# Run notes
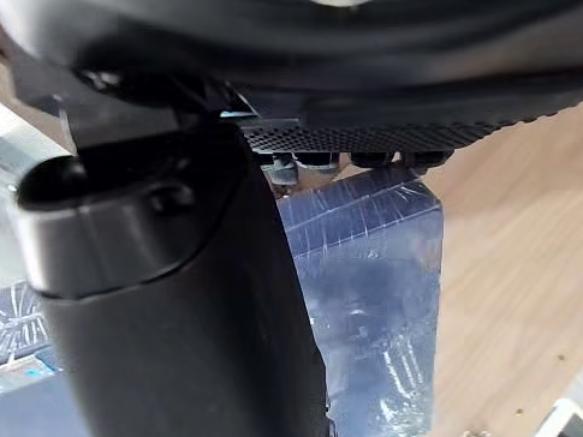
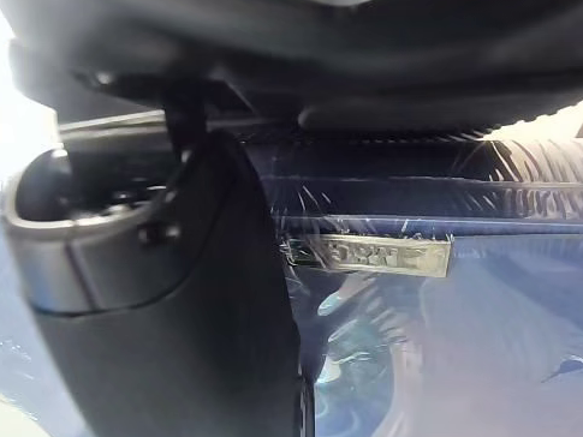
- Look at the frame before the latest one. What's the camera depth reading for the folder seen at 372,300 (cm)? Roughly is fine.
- Looks like 14 cm.
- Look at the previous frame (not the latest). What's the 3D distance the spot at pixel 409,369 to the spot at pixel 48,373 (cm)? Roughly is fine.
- About 14 cm, straight-line.
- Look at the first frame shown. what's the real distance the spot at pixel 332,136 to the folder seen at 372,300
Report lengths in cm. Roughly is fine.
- Around 8 cm, point to point.
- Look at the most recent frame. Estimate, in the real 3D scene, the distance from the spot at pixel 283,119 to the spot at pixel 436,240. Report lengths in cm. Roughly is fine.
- Around 4 cm.
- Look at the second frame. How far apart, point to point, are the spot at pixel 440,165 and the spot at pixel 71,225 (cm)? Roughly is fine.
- It comes to 8 cm.
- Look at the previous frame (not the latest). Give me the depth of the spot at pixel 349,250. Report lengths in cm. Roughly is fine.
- It's 12 cm away.
